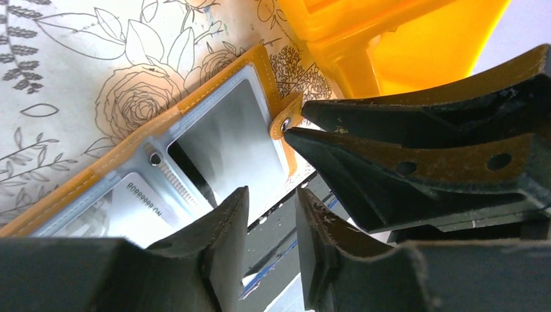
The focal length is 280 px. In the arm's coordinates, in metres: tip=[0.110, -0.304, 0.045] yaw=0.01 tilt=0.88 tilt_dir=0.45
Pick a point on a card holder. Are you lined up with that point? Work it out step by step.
Card holder: at (209, 149)
Where the gripper would land, going straight down: (237, 173)
Offset right in the picture ≈ -0.017 m
Offset up in the picture ≈ 0.024 m
Picture right, in the arm's axes = (cos(yaw), sin(yaw)) = (cos(0.01), sin(0.01)) = (1.000, 0.010)
Picture up, in the arm's axes = (-sin(yaw), cos(yaw)) = (-0.010, 1.000)
Move = offset right × picture right + offset up × picture up = -0.017 × (1.000, 0.010) + 0.024 × (-0.010, 1.000) = (-0.017, 0.024) m
Target = tip + move = (0.110, -0.304) + (-0.017, 0.024) = (0.093, -0.280) m
Length of the move = √((-0.017)² + 0.024²) = 0.029 m
Lined up (within 0.02 m)? 0.029 ≥ 0.02, so no
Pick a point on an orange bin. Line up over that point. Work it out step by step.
Orange bin: at (391, 47)
Where the gripper would land, going straight down: (237, 173)
Offset right in the picture ≈ 0.164 m
Offset up in the picture ≈ 0.054 m
Picture right, in the arm's axes = (cos(yaw), sin(yaw)) = (cos(0.01), sin(0.01)) = (1.000, 0.010)
Picture up, in the arm's axes = (-sin(yaw), cos(yaw)) = (-0.010, 1.000)
Move = offset right × picture right + offset up × picture up = 0.164 × (1.000, 0.010) + 0.054 × (-0.010, 1.000) = (0.163, 0.056) m
Target = tip + move = (0.110, -0.304) + (0.163, 0.056) = (0.273, -0.248) m
Length of the move = √(0.163² + 0.056²) = 0.172 m
Lined up to begin with (within 0.02 m)? 0.172 ≥ 0.02, so no
